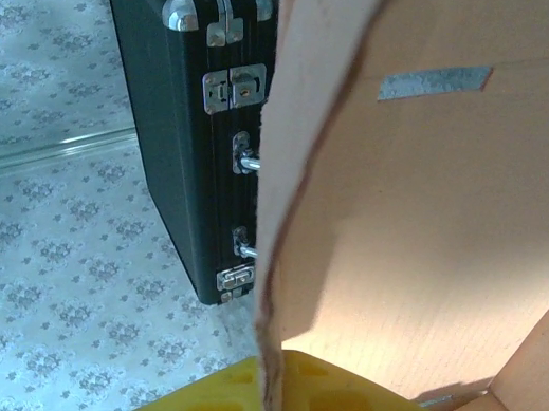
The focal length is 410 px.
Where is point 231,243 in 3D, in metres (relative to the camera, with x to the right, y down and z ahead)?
(-0.038, 0.033, 0.355)

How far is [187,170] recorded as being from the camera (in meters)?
0.292

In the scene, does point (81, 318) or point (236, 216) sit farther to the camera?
point (81, 318)

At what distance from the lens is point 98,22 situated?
530 millimetres

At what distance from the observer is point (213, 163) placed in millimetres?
288

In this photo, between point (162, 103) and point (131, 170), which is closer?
point (162, 103)

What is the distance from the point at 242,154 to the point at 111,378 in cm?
56.2

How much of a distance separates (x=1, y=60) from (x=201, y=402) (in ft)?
2.003

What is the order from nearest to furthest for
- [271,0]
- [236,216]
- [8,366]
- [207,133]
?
[271,0] → [207,133] → [236,216] → [8,366]

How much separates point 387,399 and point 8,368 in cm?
75.1

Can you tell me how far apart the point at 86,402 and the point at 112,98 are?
1.648 feet

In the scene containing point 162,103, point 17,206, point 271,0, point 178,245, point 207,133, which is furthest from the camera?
point 17,206

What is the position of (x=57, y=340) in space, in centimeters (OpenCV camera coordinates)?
(-35.8, 22.4, 66.6)

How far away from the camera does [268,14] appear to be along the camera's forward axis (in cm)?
24.1

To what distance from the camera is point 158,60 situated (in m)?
0.265

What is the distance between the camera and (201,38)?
0.228 m

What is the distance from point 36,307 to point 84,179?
0.789 ft

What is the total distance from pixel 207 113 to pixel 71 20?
0.371 metres

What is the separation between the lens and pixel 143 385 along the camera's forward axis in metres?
0.682

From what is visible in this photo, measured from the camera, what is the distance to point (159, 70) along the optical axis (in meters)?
0.270

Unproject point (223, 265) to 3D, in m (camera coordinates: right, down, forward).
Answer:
(-0.046, 0.055, 0.371)

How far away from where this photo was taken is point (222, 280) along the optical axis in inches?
15.05

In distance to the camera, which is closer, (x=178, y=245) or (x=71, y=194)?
(x=178, y=245)
